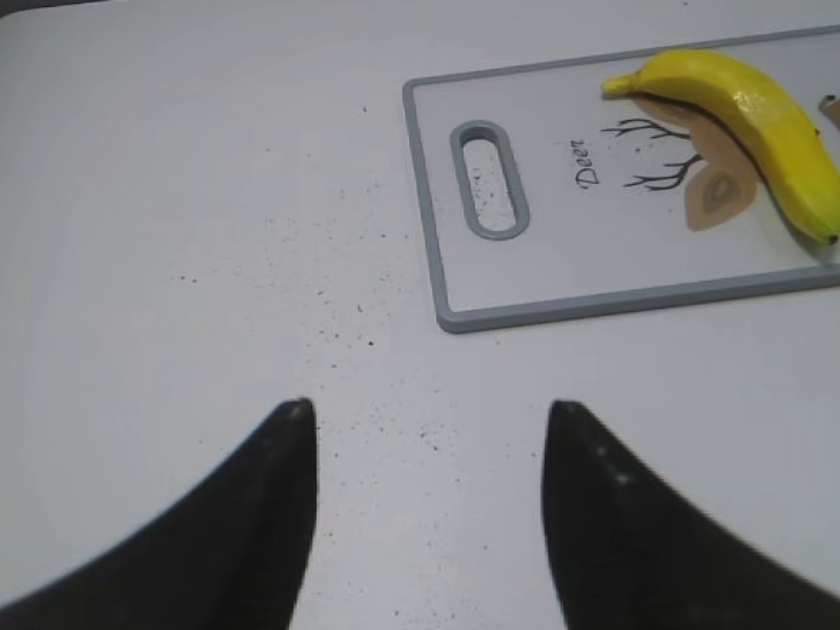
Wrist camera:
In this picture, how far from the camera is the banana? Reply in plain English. About 43.5 cm from the camera.
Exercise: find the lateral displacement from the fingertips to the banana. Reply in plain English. My estimate is 21.3 cm to the right.
